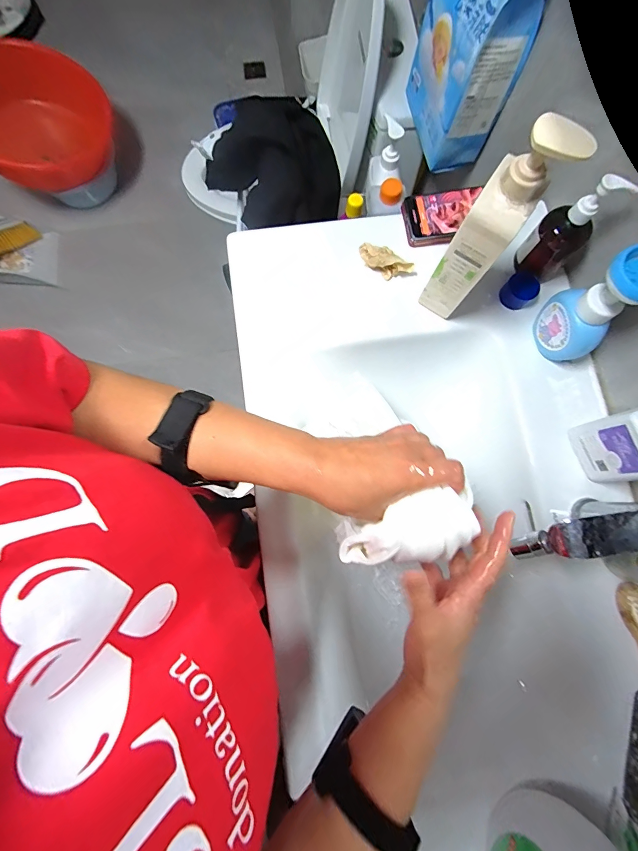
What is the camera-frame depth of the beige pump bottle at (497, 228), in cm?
43.7
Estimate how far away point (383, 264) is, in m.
0.547
